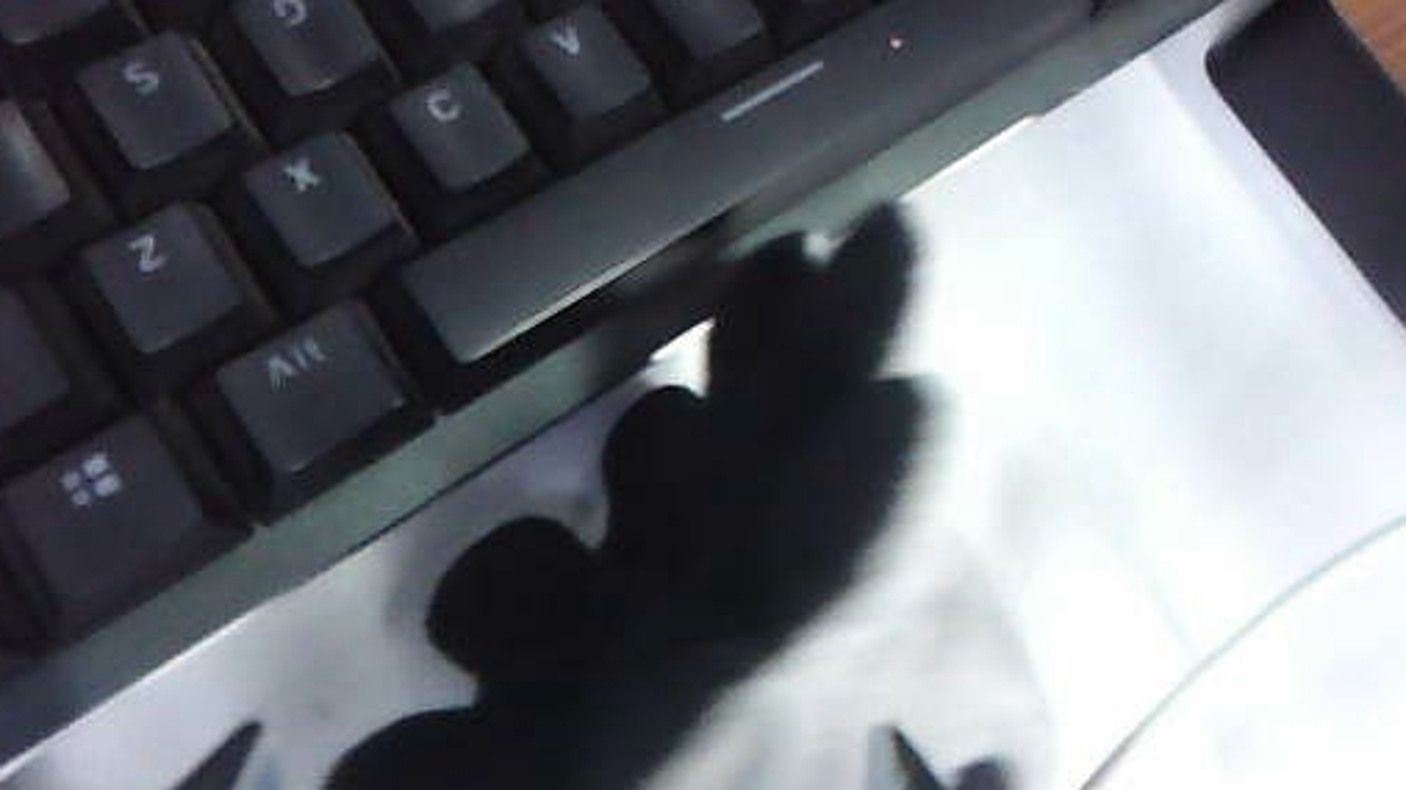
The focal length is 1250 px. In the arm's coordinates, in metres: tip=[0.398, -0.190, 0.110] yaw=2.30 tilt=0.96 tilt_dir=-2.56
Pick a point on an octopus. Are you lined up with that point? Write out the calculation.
Octopus: pixel (697, 600)
Where the gripper would land, going straight down: (481, 781)
Offset right in the image ≈ 0.028 m
Offset up in the image ≈ 0.024 m
Image right, in the arm's axes = (cos(yaw), sin(yaw)) = (cos(2.30), sin(2.30)) = (-0.666, 0.746)
Image up, in the arm's axes = (-sin(yaw), cos(yaw)) = (-0.746, -0.666)
Move = offset right · image right + offset up · image up = 0.028 · (-0.666, 0.746) + 0.024 · (-0.746, -0.666) = (-0.037, 0.005) m
Target = tip + move = (0.398, -0.190) + (-0.037, 0.005) = (0.361, -0.185) m
Length of the move = √((-0.037)² + 0.005²) = 0.037 m
Lined up (within 0.02 m)? 0.037 ≥ 0.02, so no
